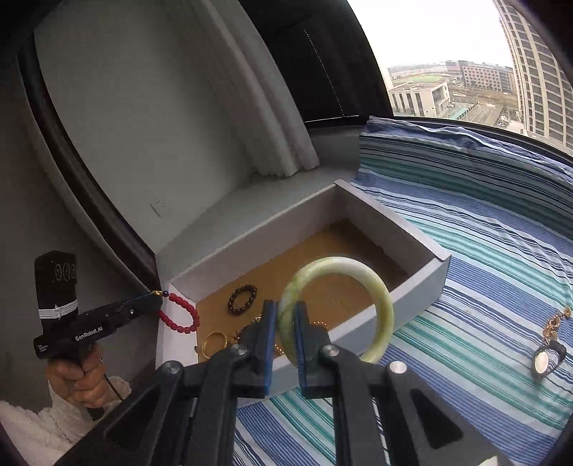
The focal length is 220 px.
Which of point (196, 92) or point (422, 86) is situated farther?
point (196, 92)

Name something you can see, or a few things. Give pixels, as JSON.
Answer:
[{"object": "red bead bracelet", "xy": [179, 315]}, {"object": "striped cloth", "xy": [484, 258]}, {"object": "watch", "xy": [546, 358]}, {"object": "green bangle", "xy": [376, 296]}]

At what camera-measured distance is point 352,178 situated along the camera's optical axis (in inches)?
25.88

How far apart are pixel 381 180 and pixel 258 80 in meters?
0.56

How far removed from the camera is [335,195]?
48.8 centimetres

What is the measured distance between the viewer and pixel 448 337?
24.1 centimetres

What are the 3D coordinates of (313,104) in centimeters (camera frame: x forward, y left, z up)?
(80.8, -13.1, 62.3)

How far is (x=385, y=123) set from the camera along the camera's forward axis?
554 millimetres

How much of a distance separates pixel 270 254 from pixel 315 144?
52.3 cm

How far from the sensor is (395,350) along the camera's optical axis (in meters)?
0.27

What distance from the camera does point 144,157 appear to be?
770 millimetres

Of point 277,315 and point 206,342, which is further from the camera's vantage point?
point 206,342

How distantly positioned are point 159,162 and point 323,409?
3.390 ft

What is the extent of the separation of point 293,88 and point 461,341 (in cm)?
105.5

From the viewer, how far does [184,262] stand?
743 mm

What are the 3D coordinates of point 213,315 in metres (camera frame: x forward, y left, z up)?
(0.482, 0.163, -0.161)

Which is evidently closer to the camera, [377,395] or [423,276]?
[377,395]

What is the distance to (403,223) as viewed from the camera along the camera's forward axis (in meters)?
0.31
